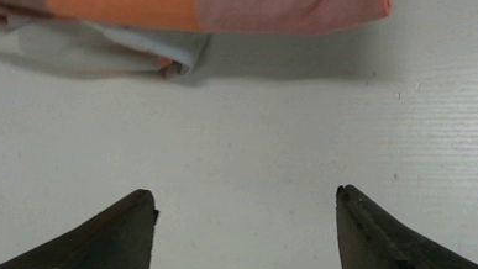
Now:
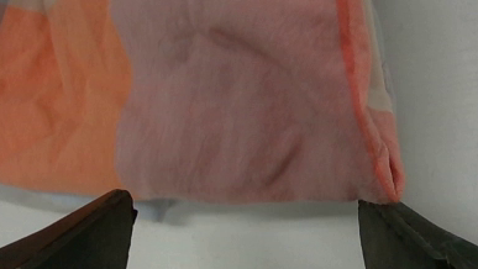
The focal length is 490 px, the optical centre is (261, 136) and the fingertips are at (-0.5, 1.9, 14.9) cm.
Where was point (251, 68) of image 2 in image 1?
out of view
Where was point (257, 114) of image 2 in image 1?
out of view
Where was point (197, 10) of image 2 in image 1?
out of view
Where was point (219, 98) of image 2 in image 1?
out of view
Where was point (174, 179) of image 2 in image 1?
[240, 7]
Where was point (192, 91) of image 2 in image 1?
out of view
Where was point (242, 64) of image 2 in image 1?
out of view
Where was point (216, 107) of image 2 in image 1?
out of view
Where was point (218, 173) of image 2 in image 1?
[273, 3]
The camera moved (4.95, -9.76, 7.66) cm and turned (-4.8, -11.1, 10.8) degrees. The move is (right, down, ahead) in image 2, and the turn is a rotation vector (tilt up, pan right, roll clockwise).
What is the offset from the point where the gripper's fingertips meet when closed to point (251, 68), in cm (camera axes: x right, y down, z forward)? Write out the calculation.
Match in image 1: out of view, so can't triangulate
Depth ≈ 13.0 cm
Right of the camera = (x - centre x) * depth / focal length = (251 - 261) * 13.0 / 490 = -0.3 cm
Down from the camera = (y - centre y) * depth / focal length = (68 - 136) * 13.0 / 490 = -1.8 cm
From the fingertips = (right, down, depth) - fingertips = (-0.3, -1.8, 13.0) - (-0.5, 1.9, 14.9) = (0.2, -3.7, -1.9) cm
Is that point where the fingertips would close? no
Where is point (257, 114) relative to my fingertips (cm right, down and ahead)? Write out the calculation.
Match in image 1: out of view, so can't triangulate
Depth ≈ 13.4 cm
Right of the camera = (x - centre x) * depth / focal length = (257 - 261) * 13.4 / 490 = -0.1 cm
Down from the camera = (y - centre y) * depth / focal length = (114 - 136) * 13.4 / 490 = -0.6 cm
From the fingertips = (right, down, depth) - fingertips = (-0.1, -0.6, 13.4) - (-0.5, 1.9, 14.9) = (0.4, -2.5, -1.5) cm
Is that point where the fingertips would close? no
